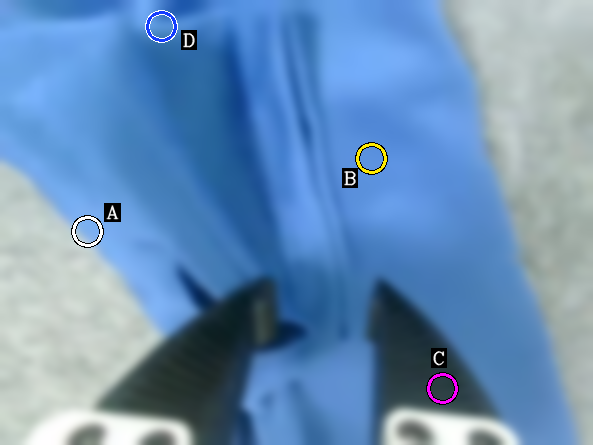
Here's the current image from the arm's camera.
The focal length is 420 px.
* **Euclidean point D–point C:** 4.4 inches
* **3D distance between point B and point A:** 3.7 inches
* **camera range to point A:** 5.3 inches
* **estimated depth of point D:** 4.4 inches
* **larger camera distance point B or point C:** Point B
